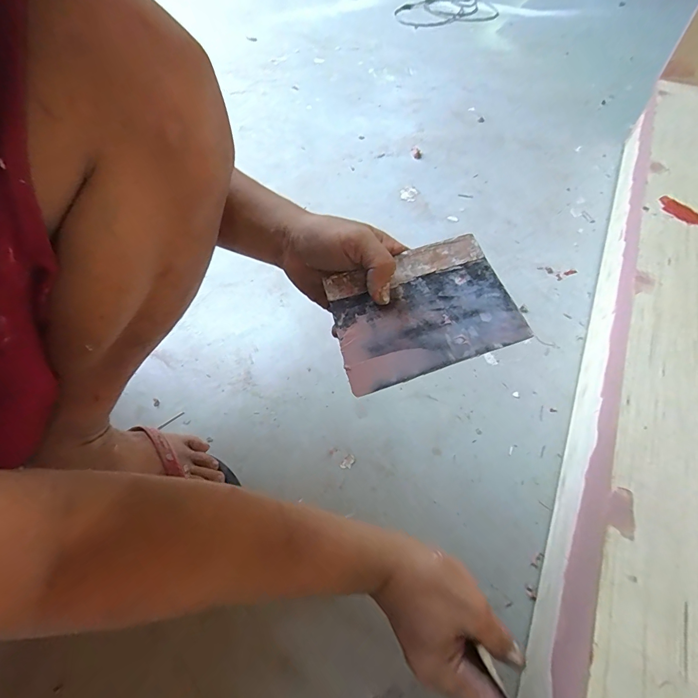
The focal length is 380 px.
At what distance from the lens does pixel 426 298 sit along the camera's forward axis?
0.972 ft

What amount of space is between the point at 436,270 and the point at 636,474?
0.249 m

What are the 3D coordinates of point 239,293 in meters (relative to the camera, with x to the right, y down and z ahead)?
(-0.176, -0.089, 0.615)

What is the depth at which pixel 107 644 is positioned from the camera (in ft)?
1.139

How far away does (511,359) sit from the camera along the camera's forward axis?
546 millimetres

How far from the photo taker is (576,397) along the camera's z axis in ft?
1.630

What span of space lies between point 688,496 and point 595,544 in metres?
0.092

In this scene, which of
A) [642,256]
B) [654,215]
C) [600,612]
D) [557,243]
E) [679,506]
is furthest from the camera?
[557,243]

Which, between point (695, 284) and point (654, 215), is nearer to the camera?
point (695, 284)

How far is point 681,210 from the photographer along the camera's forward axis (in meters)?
0.552

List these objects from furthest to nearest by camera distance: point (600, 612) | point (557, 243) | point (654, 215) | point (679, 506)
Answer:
point (557, 243) → point (654, 215) → point (679, 506) → point (600, 612)

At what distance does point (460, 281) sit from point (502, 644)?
25.2 cm

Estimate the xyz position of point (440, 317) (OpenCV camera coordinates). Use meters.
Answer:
(0.069, -0.024, 0.289)

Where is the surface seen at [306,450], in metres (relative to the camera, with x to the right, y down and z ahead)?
(-0.052, 0.125, 0.472)

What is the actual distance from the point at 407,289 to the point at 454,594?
21.1cm

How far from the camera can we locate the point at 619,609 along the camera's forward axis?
0.277 meters

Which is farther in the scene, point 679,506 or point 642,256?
point 642,256

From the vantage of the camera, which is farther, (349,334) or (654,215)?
(654,215)

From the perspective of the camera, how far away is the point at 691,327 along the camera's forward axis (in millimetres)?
429

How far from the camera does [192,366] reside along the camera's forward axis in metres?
0.548

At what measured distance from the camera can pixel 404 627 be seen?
24.8cm

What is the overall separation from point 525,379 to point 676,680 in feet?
1.087

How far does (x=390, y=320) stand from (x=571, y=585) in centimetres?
27.4
